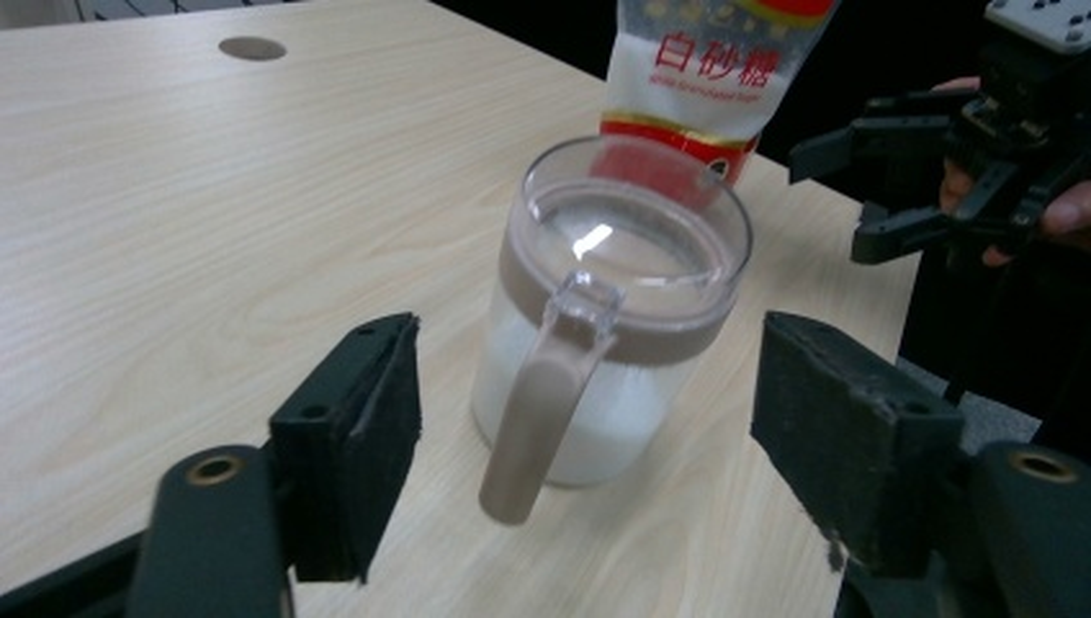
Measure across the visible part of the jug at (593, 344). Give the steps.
Physical span ~ 13.3 cm
Endpoints: (551, 480), (658, 141)
Span in pixels = sqrt((658 - 551)**2 + (480 - 141)**2) = 355 px
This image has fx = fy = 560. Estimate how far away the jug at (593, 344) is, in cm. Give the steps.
Distance = focal length * physical span / span in pixels = 560 * 13.3 / 355 = 21.0 cm
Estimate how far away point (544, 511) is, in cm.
21.1
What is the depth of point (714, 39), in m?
0.306
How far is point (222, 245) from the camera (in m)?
0.273
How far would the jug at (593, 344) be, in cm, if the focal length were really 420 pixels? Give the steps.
Distance = focal length * physical span / span in pixels = 420 * 13.3 / 355 = 15.7 cm
